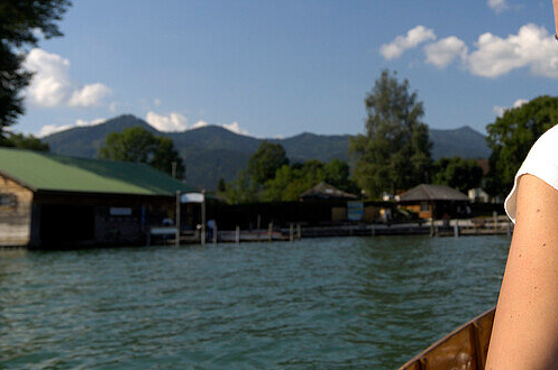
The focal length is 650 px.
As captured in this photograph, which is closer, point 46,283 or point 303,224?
point 46,283

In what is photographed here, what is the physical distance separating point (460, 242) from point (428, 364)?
3750 centimetres

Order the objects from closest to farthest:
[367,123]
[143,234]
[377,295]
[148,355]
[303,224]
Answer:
1. [148,355]
2. [377,295]
3. [143,234]
4. [303,224]
5. [367,123]

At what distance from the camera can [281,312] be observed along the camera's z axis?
46.1ft

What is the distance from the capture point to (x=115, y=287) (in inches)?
751

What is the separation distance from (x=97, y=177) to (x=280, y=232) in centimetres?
1354

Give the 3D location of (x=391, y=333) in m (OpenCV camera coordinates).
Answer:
(1.97, 2.54, 11.29)

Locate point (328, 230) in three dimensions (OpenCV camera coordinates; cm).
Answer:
(396, 343, 5040)

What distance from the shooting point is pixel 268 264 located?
1054 inches

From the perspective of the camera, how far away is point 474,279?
19.0 metres

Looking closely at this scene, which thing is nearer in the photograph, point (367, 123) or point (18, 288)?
point (18, 288)

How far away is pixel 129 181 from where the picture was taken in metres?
43.8

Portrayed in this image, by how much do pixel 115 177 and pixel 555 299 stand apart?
44.0 meters

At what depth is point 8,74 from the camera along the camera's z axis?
4247cm

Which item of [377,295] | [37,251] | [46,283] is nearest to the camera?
[377,295]

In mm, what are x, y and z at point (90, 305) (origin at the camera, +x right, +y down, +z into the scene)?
(-3960, 2560, 15659)

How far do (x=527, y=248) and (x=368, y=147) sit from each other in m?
64.1

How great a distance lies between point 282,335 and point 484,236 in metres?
37.1

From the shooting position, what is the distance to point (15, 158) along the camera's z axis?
39.8 m

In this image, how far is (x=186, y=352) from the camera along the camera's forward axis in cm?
1035

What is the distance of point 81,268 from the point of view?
2507cm

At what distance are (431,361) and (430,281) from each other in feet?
51.7
